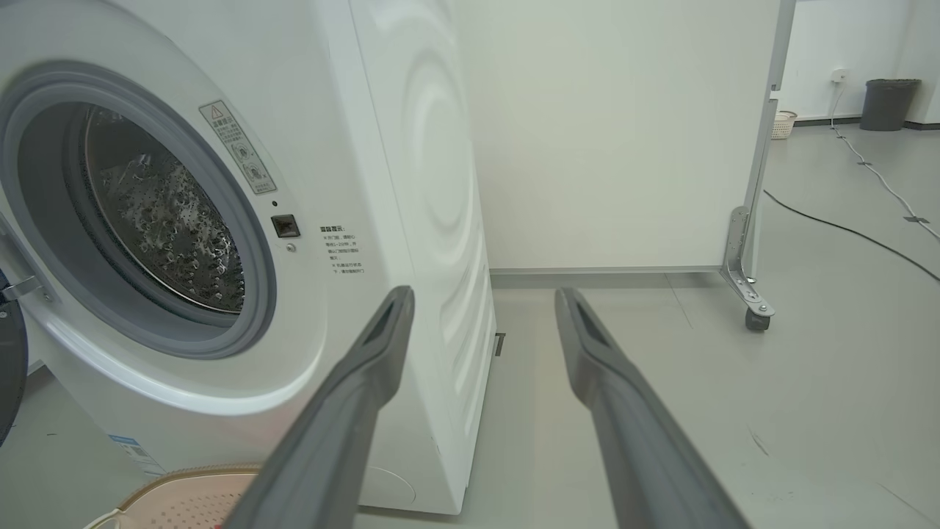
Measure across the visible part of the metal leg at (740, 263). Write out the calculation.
Real size ~ 25.4 cm
Edge pixels: (730, 222), (757, 329)
Size in the image = sqrt((757 - 730)**2 + (329 - 222)**2) = 110 px
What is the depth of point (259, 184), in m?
0.307
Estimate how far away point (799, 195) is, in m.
1.401
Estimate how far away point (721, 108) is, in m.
0.706
